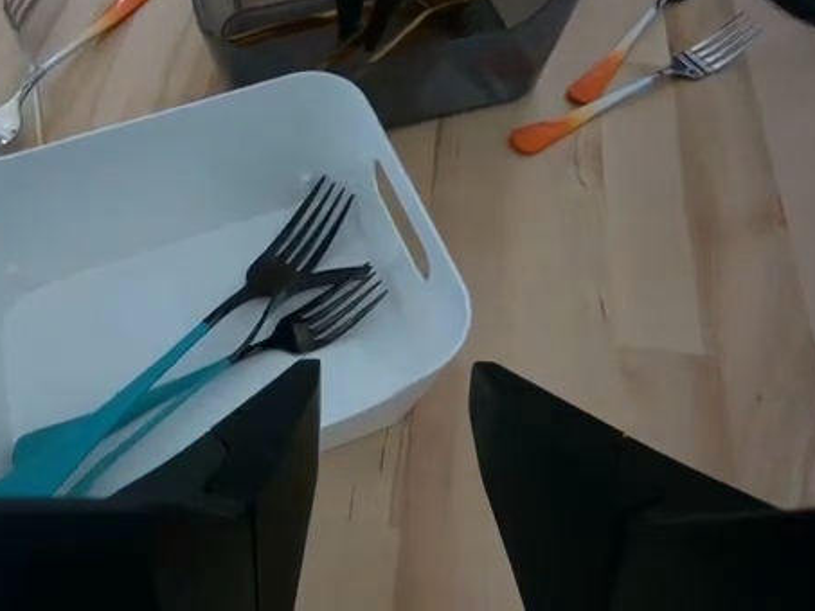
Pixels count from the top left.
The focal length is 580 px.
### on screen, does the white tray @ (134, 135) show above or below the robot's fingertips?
above

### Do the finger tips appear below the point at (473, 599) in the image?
no

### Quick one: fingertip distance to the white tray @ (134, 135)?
7.0 in

